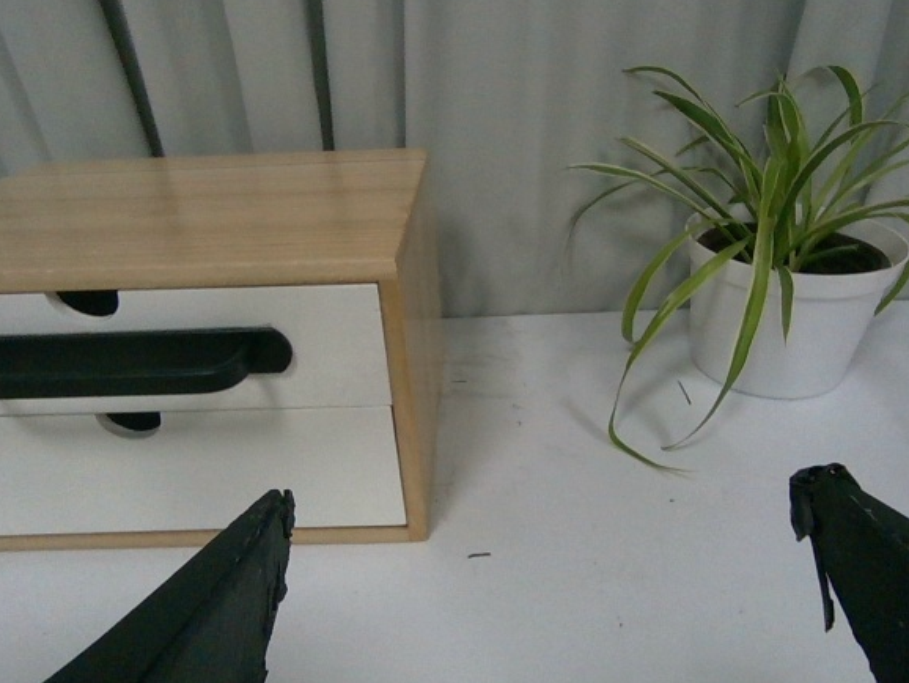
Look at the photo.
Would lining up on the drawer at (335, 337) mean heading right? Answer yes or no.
No

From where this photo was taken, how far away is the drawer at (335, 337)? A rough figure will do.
About 14 inches

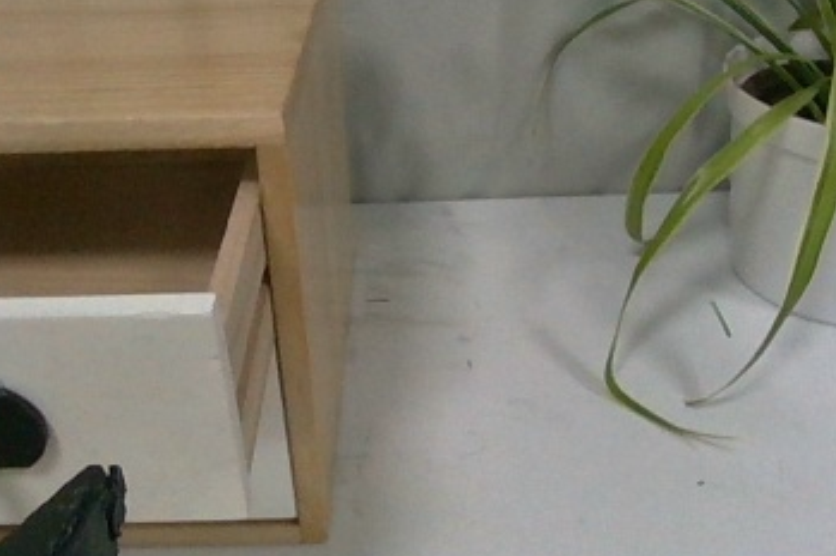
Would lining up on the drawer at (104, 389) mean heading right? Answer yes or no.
No

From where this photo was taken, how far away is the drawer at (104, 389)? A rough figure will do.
About 10 inches

